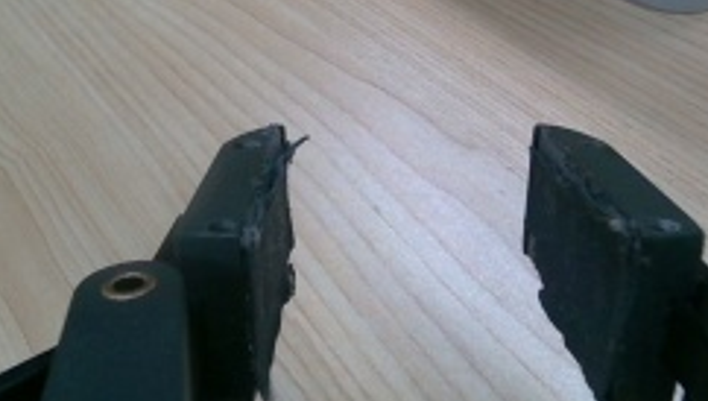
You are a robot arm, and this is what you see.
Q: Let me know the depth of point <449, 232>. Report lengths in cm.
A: 18.2 cm or so.
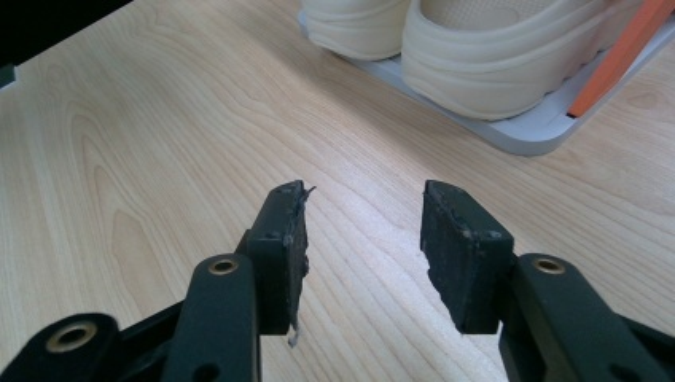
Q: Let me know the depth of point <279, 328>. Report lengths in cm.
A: 7.7 cm or so.
